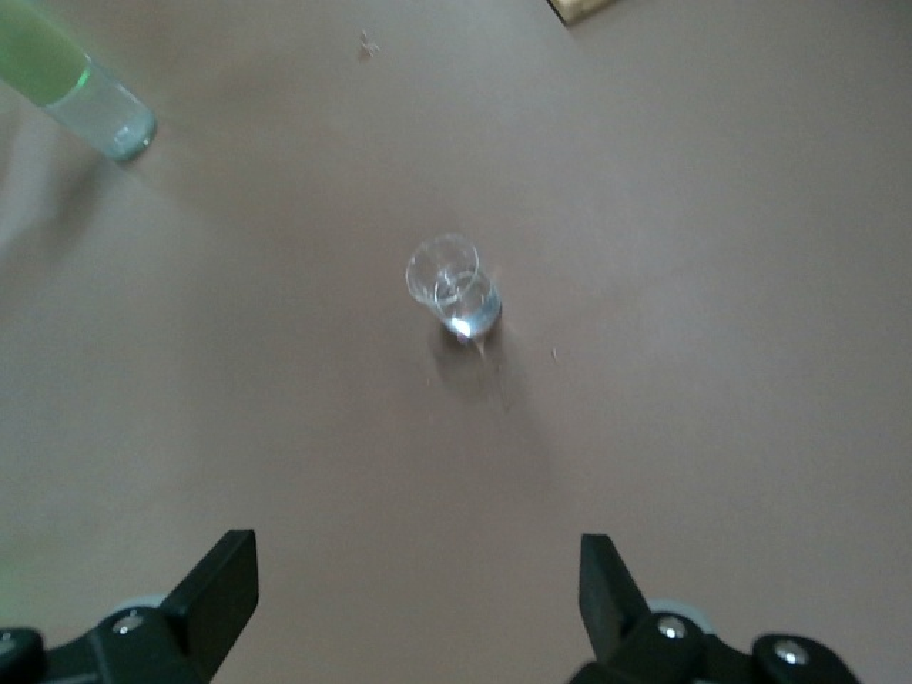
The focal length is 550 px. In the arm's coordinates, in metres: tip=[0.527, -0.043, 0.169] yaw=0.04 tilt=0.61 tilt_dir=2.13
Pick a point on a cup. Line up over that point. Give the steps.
Cup: pixel (448, 278)
Going straight down, the gripper lands at: (541, 558)
Offset right in the picture ≈ -0.055 m
Offset up in the picture ≈ 0.195 m
Picture right, in the arm's axes = (cos(yaw), sin(yaw)) = (cos(0.04), sin(0.04)) = (0.999, 0.040)
Picture up, in the arm's axes = (-sin(yaw), cos(yaw)) = (-0.040, 0.999)
Move = offset right × picture right + offset up × picture up = -0.055 × (0.999, 0.040) + 0.195 × (-0.040, 0.999) = (-0.063, 0.193) m
Target = tip + move = (0.527, -0.043) + (-0.063, 0.193) = (0.464, 0.150) m
Length of the move = √((-0.063)² + 0.193²) = 0.203 m
Lined up before moving (within 0.02 m)? 0.203 ≥ 0.02, so no
